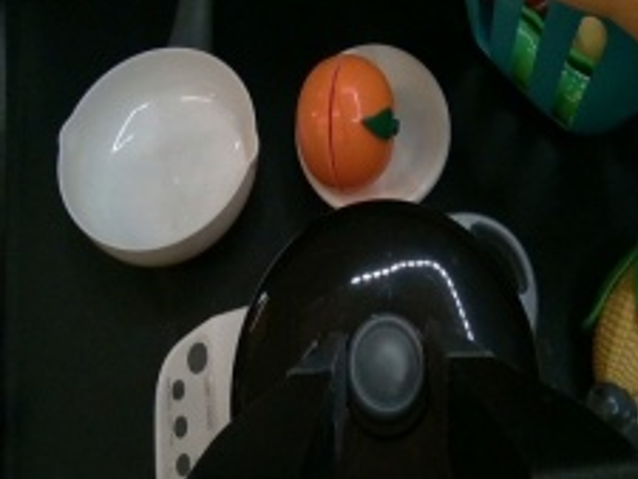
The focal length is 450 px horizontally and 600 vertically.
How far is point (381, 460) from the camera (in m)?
0.147
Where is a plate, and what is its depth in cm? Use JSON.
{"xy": [423, 123], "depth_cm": 29.8}
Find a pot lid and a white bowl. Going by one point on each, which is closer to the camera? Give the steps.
Pot lid: pixel (384, 364), depth ~ 14.2 cm
White bowl: pixel (160, 148), depth ~ 29.8 cm
Comparison: 14.2 < 29.8
Closer: pot lid
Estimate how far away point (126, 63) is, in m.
0.290
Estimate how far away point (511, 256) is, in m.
0.195
